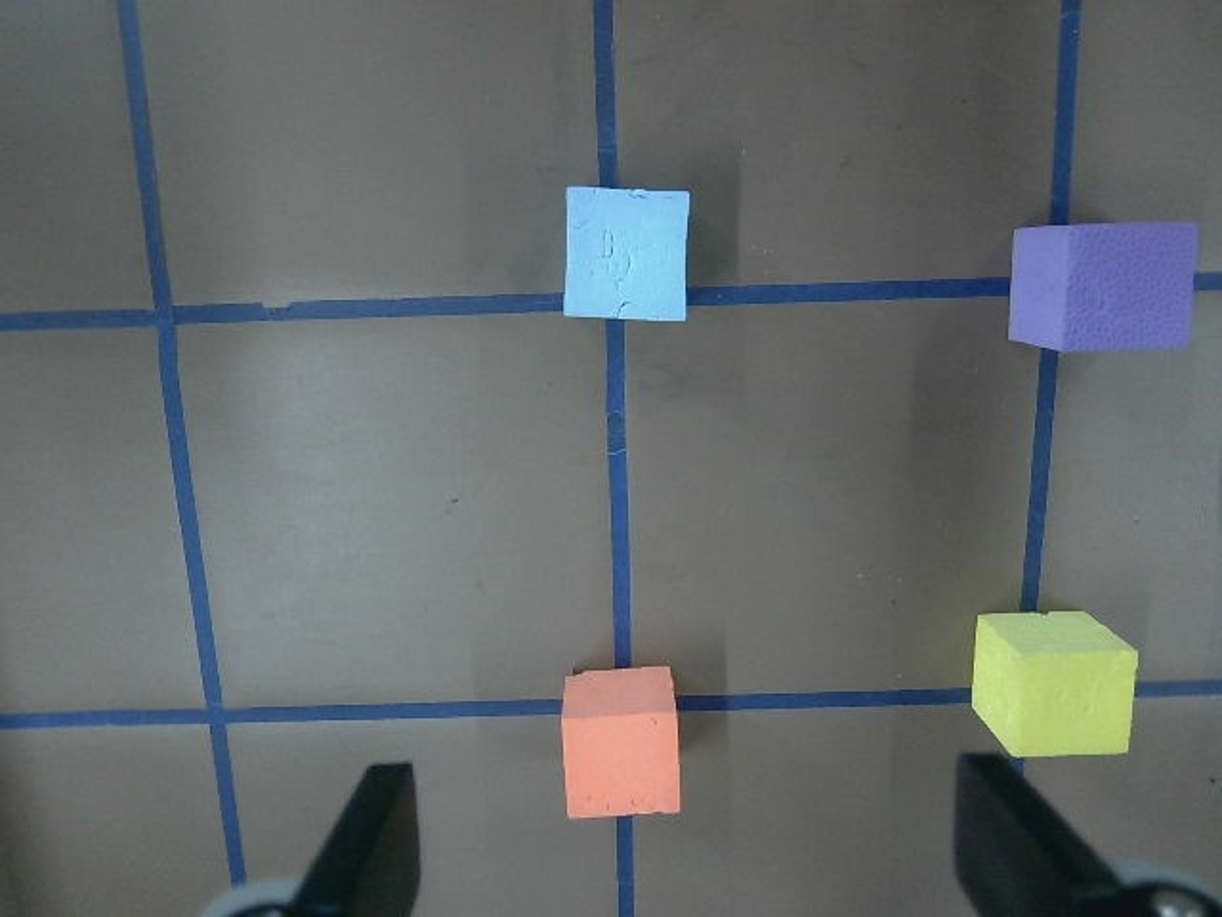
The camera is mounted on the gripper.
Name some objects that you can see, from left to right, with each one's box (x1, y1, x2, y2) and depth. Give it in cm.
- orange cube: [561, 667, 680, 818], 46.0 cm
- light blue cube: [563, 187, 689, 321], 41.5 cm
- yellow cube: [972, 611, 1138, 757], 45.9 cm
- purple cube: [1010, 222, 1197, 352], 41.2 cm

